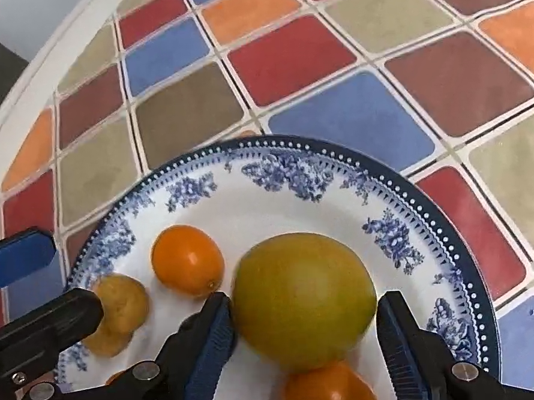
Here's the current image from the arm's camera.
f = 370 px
Is the plate @ (246, 190) farther from the camera than the large yellow-green fruit @ (303, 292)? Answer farther if so, closer if not. farther
To get to the plate @ (246, 190), does the large yellow-green fruit @ (303, 292) need to travel up or down in the frame? up
Hey, can you tell me if the large yellow-green fruit @ (303, 292) is narrower than 1.1 in? no
